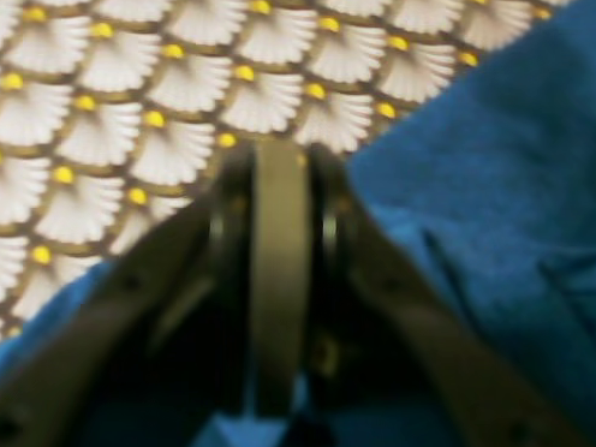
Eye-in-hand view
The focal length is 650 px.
The real-world distance between the surface at (543, 23) and the surface at (469, 0) is approximately 2.9 centimeters.
The distance from the camera to the surface at (109, 213) is 22.4 centimeters.
In camera coordinates, the surface at (469, 0) has a depth of 26.0 centimeters.
